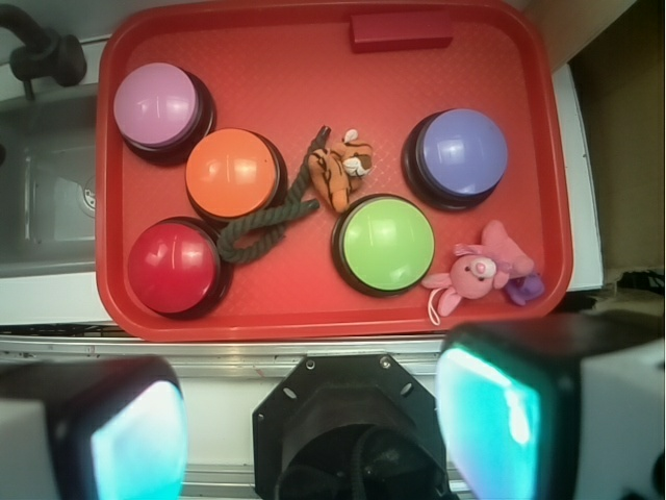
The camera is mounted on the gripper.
From the camera, how far is the orange button near (233, 173)? Answer in m. Tell me briefly. Estimated at 0.268m.
Kindly provide the distance between the small orange plush tiger near (337, 173) and the orange button near (233, 173). Answer in m. Tell me briefly. Best guess: 0.082m.
What's the distance between the point at (284, 411) and the red tray near (260, 63)? Answer in m. Tell me briefly. approx 0.301m
Depth to the small orange plush tiger near (337, 173), please. Answer in m. Answer in a sentence. Its depth is about 0.274m.
depth of the red tray near (260, 63)
Answer in m. Answer in a sentence. Its depth is about 0.309m.
Which is closer to the camera if you compare the point at (284, 411) and the point at (29, 204)? Tell me briefly. Should be the point at (284, 411).
From the camera, how far is the point at (104, 82)? Answer in m. Tell me briefly. Depth: 0.297m.
The point at (27, 103) is how far from the camera? Answer in m. Tell me briefly. 0.308m, roughly.
